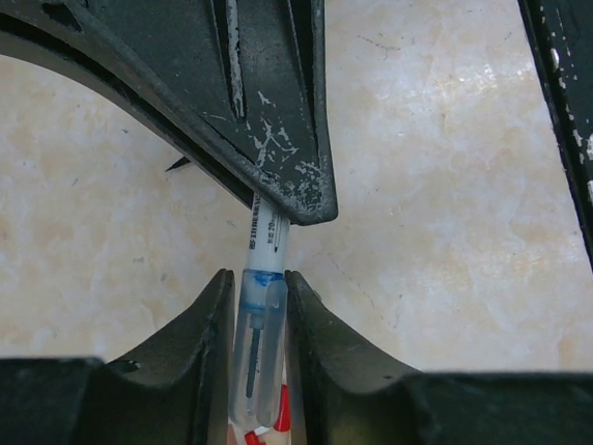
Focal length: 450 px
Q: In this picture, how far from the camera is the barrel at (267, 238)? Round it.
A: 12 centimetres.
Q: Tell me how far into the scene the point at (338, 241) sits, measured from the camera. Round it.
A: 33 centimetres.
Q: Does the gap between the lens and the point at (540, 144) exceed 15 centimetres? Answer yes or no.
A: Yes.
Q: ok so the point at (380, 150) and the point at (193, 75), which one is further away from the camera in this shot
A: The point at (380, 150).
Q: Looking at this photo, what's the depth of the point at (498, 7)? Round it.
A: 32 centimetres.
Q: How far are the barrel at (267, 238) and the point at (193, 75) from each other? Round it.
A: 5 centimetres.
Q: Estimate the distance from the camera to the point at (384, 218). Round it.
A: 32 centimetres.
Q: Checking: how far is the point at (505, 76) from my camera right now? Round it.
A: 32 centimetres.
